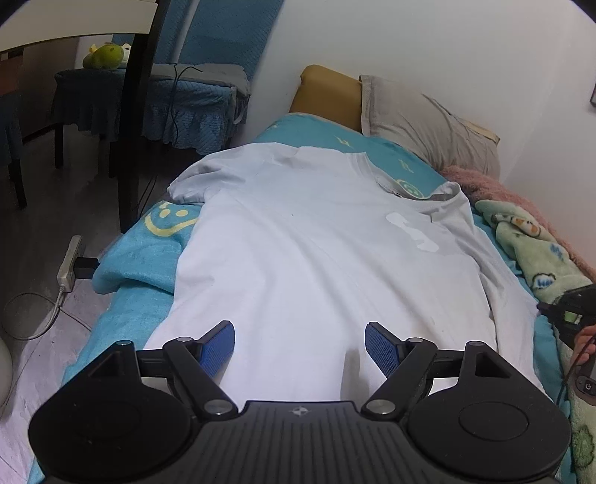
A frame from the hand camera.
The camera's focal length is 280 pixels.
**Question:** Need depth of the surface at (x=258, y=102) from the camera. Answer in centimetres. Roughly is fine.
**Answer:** about 105 cm

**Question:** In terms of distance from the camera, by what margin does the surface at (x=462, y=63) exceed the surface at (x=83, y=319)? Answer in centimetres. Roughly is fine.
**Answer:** about 34 cm

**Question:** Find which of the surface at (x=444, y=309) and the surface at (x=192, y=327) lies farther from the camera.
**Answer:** the surface at (x=444, y=309)

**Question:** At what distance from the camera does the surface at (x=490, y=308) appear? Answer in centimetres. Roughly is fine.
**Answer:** about 29 cm

